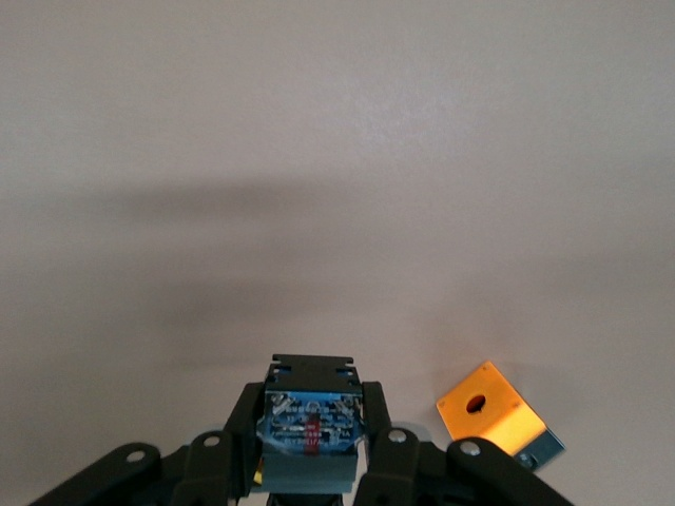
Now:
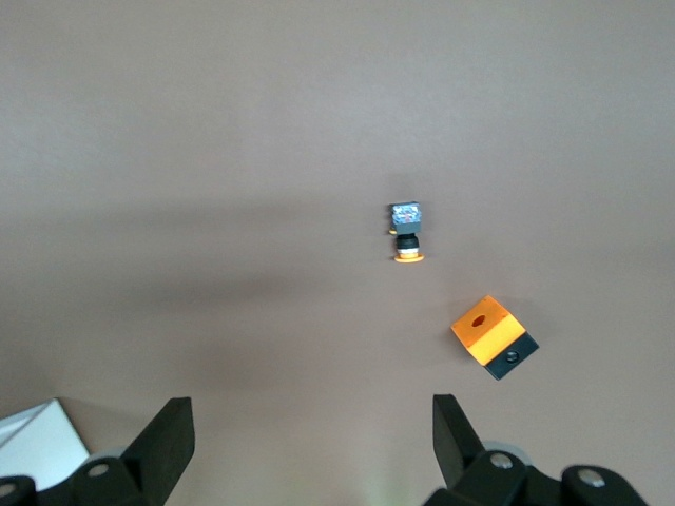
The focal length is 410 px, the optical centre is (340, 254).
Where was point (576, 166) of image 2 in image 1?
[618, 179]
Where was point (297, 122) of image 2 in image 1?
[204, 111]
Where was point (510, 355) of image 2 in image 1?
[524, 460]
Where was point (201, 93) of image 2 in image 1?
[50, 62]
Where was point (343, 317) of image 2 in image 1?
hidden
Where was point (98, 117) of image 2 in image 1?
out of view
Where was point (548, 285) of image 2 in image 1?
[573, 346]
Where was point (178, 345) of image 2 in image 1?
[44, 433]
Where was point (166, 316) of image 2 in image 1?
[22, 394]
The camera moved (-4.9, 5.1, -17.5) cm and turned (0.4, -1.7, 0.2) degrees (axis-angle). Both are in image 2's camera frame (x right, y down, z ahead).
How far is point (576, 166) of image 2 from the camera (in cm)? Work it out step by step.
In image 1: (618, 179)
Lens distortion: small
Without the rotation = (618, 179) rotated by (-0.4, 1.7, -0.2) degrees = (635, 179)
Shift in x = 635 - 576 = 59 px
Pixels from centre = 635 - 340 = 295 px
Depth = (focal length * move right - pixels from centre * move ahead) / shift = (410 * (-4.9) - 295 * (-17.5)) / 59 = (-2009 - (-5162.5)) / 59 = 3153.5 / 59 = 53.4 cm
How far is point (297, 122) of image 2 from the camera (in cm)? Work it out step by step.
In image 1: (204, 111)
Lens distortion: small
Without the rotation = (204, 111) rotated by (-0.4, 1.7, -0.2) degrees = (217, 116)
Shift in x = 217 - 297 = -80 px
Pixels from centre = 217 - 340 = -123 px
Depth = (focal length * move right - pixels from centre * move ahead) / shift = (410 * (-4.9) - (-123) * (-17.5)) / (-80) = (-2009 - 2152.5) / (-80) = -4161.5 / (-80) = 52.0 cm
